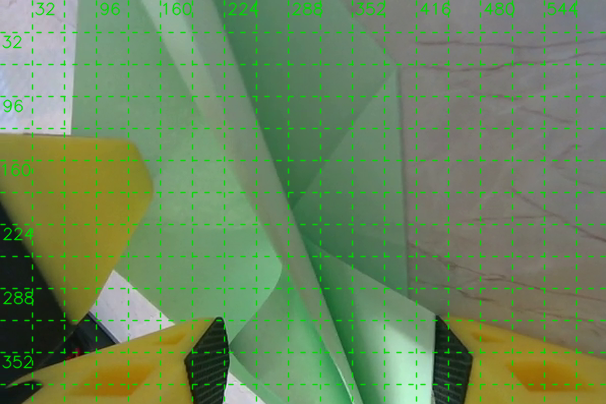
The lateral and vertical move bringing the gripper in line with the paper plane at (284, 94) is 1.0 centimeters left and 5.0 centimeters up.
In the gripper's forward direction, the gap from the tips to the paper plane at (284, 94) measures 3.0 centimeters.
